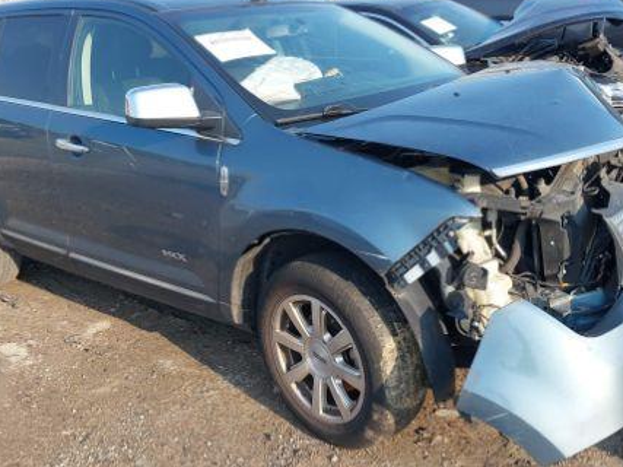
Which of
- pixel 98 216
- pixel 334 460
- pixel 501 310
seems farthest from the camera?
pixel 98 216

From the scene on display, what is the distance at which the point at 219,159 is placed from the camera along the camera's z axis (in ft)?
11.3

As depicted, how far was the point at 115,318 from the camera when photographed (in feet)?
16.0

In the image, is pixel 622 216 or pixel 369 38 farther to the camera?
pixel 369 38

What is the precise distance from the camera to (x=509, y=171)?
9.01ft

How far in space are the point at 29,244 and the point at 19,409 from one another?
1107mm

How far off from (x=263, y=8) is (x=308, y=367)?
1944 mm

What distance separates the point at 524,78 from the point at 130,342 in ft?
8.37

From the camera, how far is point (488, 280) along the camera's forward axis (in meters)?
2.87

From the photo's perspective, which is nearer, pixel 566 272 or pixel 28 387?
pixel 566 272

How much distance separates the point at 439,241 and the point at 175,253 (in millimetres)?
1435

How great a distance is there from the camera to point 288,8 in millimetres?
4298

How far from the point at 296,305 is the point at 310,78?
3.67 ft

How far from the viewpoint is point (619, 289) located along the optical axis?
3.04m

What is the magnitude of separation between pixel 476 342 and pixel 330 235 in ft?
2.20

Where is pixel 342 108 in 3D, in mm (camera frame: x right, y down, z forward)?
(135, -552, 3528)

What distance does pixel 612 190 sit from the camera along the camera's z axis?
10.9ft

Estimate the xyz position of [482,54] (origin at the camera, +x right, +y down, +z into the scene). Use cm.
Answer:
(136, -142, 632)

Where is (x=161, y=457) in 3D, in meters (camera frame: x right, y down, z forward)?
(-0.64, 0.95, 3.45)

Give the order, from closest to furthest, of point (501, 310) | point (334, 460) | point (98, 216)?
point (501, 310) → point (334, 460) → point (98, 216)

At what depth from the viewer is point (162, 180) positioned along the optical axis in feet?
12.0

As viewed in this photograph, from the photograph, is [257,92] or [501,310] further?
[257,92]

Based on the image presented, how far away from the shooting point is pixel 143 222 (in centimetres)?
384
